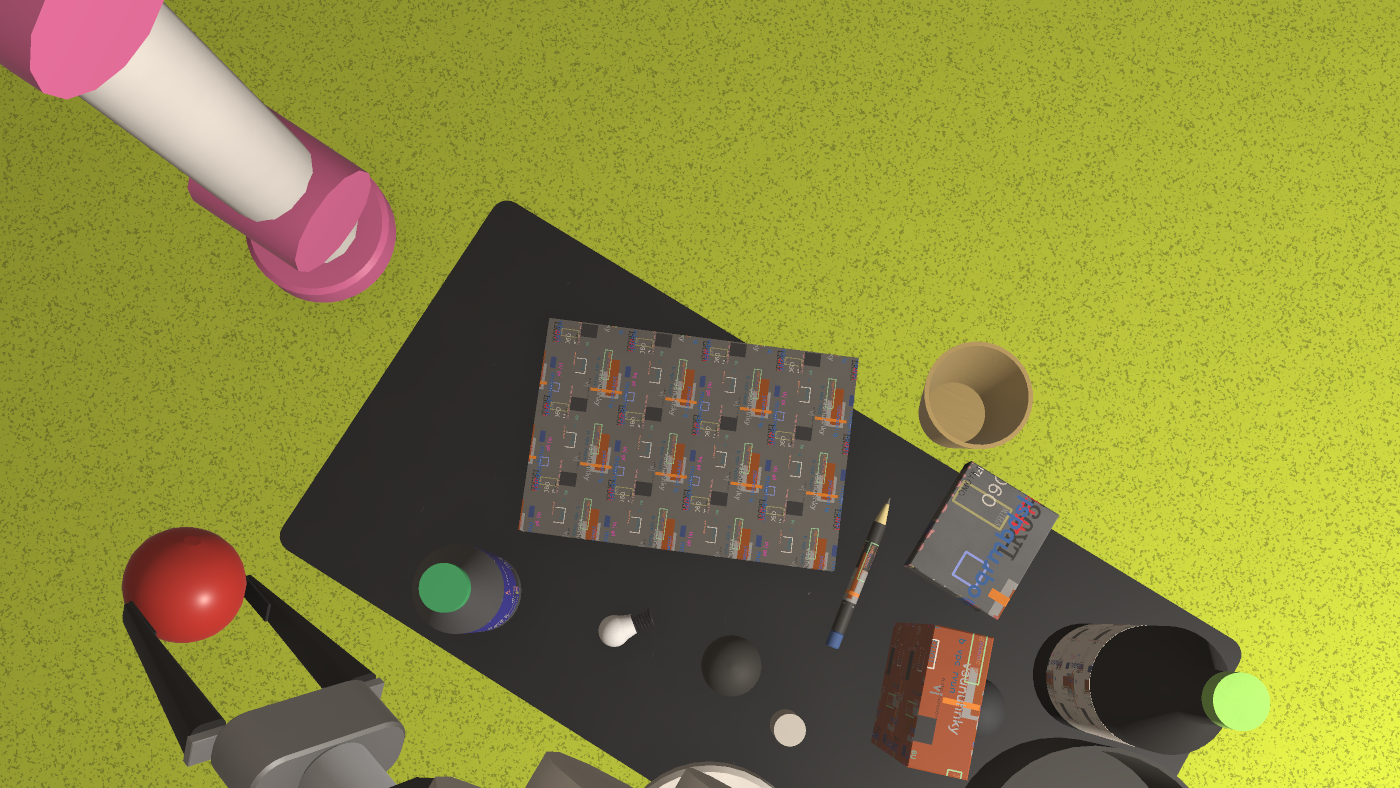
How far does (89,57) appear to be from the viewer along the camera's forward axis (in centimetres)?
61.7

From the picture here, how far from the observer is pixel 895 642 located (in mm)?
1041

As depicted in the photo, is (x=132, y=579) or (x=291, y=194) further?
(x=291, y=194)

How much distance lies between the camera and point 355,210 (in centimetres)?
100.0

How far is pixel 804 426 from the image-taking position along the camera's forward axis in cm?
107.4

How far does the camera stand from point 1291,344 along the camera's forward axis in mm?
1104

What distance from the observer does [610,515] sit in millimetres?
1063

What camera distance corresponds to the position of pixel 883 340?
3.611ft

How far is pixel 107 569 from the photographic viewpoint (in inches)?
42.09

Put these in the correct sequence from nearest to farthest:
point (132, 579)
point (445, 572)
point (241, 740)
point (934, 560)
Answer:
point (241, 740) < point (132, 579) < point (445, 572) < point (934, 560)

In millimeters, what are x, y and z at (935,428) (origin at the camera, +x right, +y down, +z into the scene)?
(161, 24, 1004)

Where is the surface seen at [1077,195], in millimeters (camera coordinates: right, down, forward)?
(288, -151, 1119)

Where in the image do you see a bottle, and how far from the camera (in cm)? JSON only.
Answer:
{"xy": [465, 590], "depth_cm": 89.5}

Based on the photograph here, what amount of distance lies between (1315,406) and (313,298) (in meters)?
0.749

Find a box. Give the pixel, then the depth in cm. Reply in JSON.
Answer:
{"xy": [932, 697], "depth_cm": 89.2}

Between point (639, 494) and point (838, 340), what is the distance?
0.621 ft

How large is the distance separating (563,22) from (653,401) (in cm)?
30.7

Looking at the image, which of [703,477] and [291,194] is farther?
[703,477]

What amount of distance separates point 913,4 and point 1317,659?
0.576 meters
